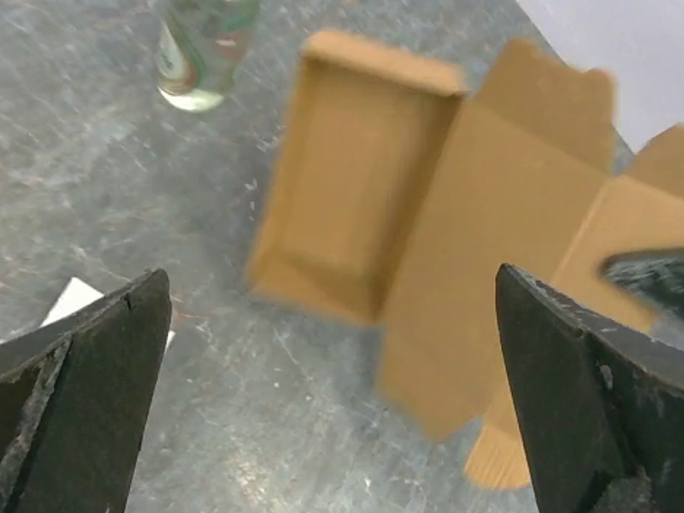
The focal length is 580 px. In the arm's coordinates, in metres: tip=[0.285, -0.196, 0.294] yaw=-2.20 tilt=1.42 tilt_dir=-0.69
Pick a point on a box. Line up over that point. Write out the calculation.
Box: pixel (409, 186)
Where the gripper would land: (173, 446)
Gap right in the image ≈ 0.111 m
Gap up in the image ≈ 0.145 m
Image right, in the arm's axes = (cos(yaw), sin(yaw)) = (cos(-2.20), sin(-2.20)) = (-0.589, -0.808)
Image up, in the arm's axes = (-sin(yaw), cos(yaw)) = (0.808, -0.589)
Move = gap right × image right + gap up × image up = 0.111 × (-0.589, -0.808) + 0.145 × (0.808, -0.589) = (0.052, -0.175) m
Target = tip + move = (0.285, -0.196) + (0.052, -0.175) = (0.337, -0.371) m
Distance to move = √(0.052² + (-0.175)²) = 0.183 m
Lined up before moving (within 0.02 m)? 0.183 ≥ 0.02, so no
